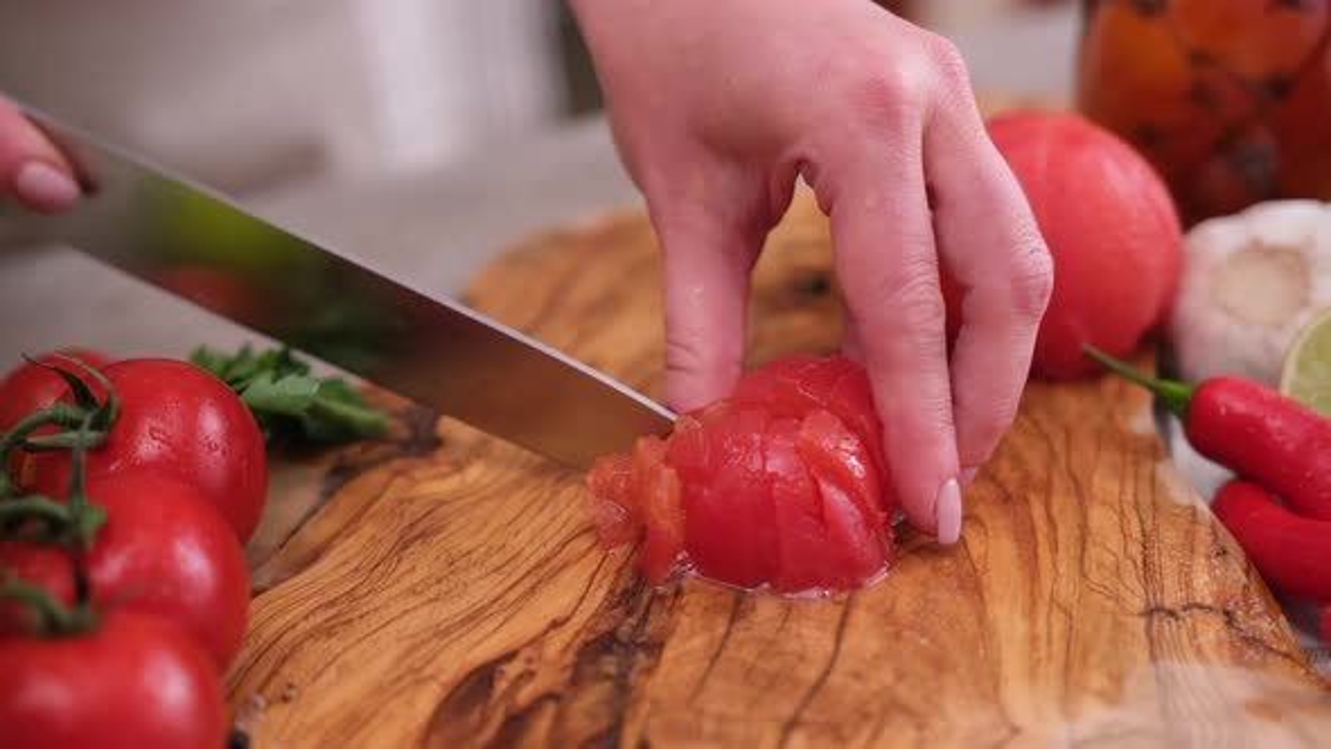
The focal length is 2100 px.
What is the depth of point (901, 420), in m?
0.420
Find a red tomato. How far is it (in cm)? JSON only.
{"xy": [759, 483], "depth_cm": 41.8}
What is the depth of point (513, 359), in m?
0.454
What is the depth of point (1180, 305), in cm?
50.7
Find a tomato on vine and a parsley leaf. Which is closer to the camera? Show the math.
Tomato on vine: pixel (174, 438), depth ~ 41.9 cm
Parsley leaf: pixel (292, 398), depth ~ 46.1 cm
Comparison: 41.9 < 46.1
Closer: tomato on vine
